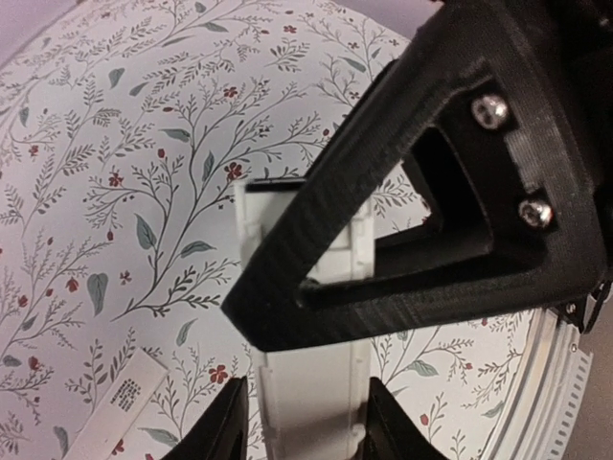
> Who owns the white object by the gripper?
I can't tell who owns it from the photo.
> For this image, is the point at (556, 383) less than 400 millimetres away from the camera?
yep
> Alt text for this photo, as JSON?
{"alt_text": "A black robot gripper over a white object on a pale surface with a floral pattern"}
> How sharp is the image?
Slightly soft and grainy
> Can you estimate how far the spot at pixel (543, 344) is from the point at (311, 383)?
Looks like 320 millimetres.
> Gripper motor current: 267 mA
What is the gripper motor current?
The gripper motor current is 267 mA.
